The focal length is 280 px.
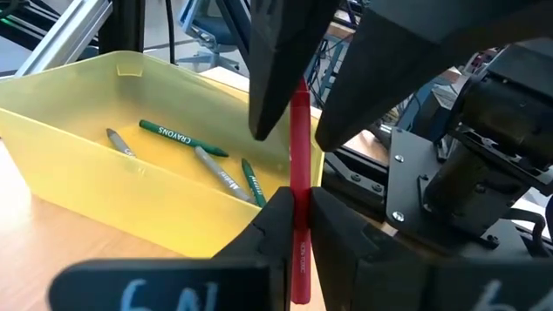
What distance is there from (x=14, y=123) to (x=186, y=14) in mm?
2299

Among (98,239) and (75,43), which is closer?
(98,239)

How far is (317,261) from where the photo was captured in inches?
3.52

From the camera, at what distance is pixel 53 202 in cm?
18.2

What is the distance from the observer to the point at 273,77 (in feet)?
0.274

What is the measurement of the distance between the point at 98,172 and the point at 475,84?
0.815 ft

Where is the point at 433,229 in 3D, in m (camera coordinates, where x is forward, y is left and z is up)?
(0.230, -0.129, -0.061)

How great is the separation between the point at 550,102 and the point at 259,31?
0.195m

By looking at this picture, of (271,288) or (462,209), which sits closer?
(271,288)

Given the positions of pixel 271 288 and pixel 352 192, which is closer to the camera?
pixel 271 288

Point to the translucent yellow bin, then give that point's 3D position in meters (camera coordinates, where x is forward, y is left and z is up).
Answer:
[75, 185], at (0.165, 0.119, -0.018)

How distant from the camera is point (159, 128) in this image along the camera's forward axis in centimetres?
26.9

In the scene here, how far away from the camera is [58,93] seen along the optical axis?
196mm

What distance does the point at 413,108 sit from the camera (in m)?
1.447

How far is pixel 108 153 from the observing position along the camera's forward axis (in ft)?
0.466

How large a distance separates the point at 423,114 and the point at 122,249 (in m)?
2.068

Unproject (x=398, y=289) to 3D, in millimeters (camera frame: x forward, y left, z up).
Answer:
(43, -19, -21)

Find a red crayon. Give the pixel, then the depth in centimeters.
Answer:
(299,173), 10.8 centimeters

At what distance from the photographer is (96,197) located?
0.167 m
